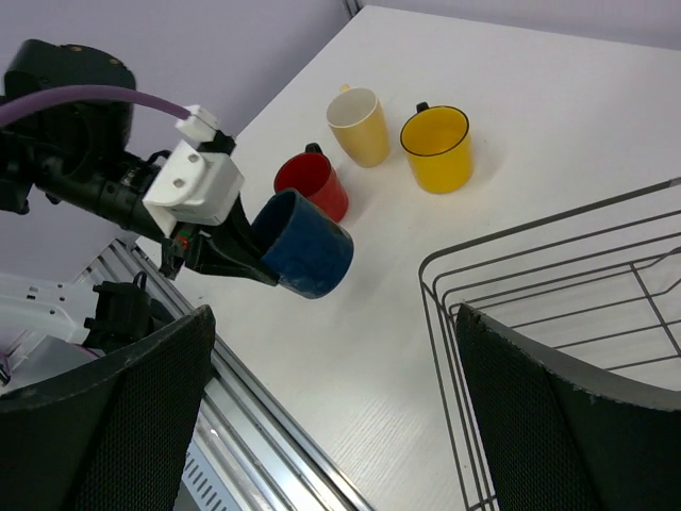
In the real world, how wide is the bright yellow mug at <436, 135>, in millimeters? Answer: 87 mm
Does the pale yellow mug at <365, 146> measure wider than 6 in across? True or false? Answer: false
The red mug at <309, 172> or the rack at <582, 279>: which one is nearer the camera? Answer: the rack
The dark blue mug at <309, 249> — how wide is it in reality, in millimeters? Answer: 71 mm
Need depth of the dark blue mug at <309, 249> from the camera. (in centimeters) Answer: 38.8 cm
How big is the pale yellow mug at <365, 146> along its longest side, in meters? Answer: 0.121 m
